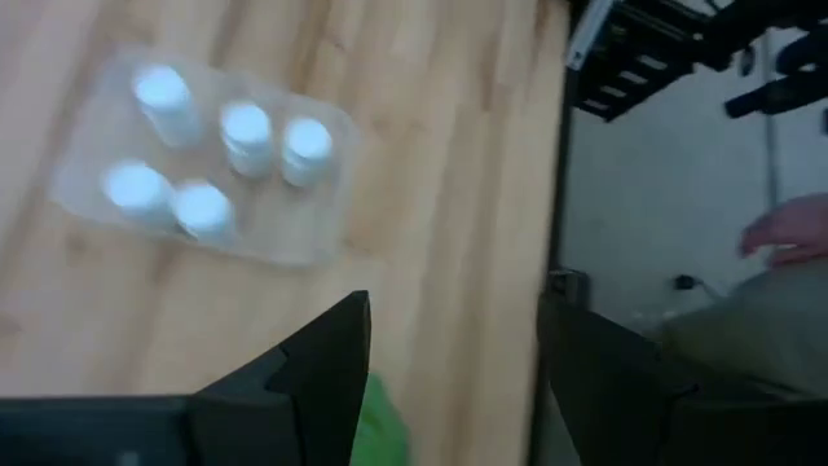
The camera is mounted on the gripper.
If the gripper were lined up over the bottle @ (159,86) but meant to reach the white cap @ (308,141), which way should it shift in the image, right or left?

right

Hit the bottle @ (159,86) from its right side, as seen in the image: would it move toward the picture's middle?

no

